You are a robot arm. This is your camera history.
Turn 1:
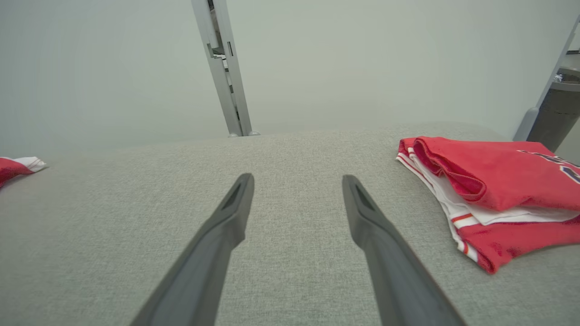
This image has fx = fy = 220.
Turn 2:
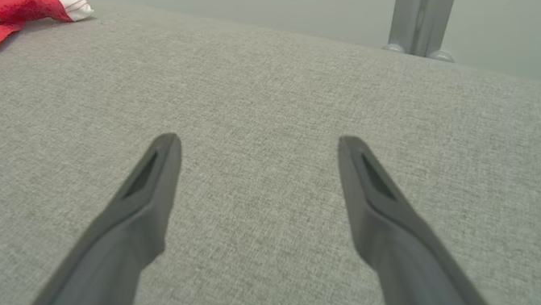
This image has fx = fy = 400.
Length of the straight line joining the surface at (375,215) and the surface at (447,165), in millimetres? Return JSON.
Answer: {"estimate_mm": 146}
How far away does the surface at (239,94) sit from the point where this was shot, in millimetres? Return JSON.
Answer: {"estimate_mm": 262}
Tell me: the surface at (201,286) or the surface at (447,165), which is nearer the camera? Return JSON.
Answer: {"estimate": "surface at (201,286)"}
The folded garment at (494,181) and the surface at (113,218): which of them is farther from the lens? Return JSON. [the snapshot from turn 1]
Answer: {"estimate": "surface at (113,218)"}
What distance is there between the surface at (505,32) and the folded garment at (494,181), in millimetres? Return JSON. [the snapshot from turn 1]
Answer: {"estimate_mm": 663}
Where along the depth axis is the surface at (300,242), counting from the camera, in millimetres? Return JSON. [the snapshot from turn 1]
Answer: {"estimate_mm": 207}
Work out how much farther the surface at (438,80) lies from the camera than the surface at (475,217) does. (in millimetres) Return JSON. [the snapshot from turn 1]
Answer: {"estimate_mm": 451}
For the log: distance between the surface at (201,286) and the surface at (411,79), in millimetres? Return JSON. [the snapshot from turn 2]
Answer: {"estimate_mm": 205}
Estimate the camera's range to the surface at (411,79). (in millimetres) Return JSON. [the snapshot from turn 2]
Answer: {"estimate_mm": 284}
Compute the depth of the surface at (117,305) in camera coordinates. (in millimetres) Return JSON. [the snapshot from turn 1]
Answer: {"estimate_mm": 176}
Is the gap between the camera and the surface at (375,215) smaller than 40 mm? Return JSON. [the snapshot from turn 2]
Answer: {"estimate": false}
